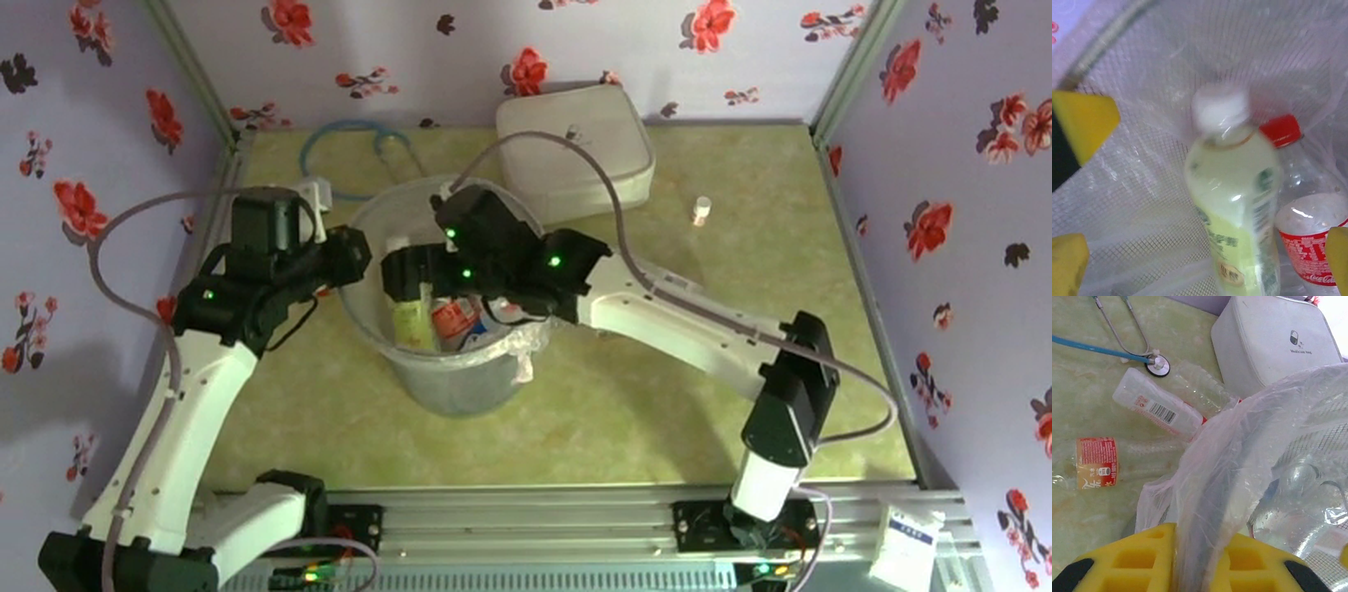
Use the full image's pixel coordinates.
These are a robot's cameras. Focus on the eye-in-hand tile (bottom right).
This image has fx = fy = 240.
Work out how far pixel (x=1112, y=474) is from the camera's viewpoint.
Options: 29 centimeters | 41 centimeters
29 centimeters
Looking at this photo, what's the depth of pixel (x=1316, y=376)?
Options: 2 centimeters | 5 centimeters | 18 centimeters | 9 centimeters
9 centimeters
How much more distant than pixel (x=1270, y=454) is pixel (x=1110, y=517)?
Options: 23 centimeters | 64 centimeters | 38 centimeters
23 centimeters
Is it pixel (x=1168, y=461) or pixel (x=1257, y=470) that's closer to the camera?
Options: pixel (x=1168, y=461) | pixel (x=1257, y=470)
pixel (x=1257, y=470)
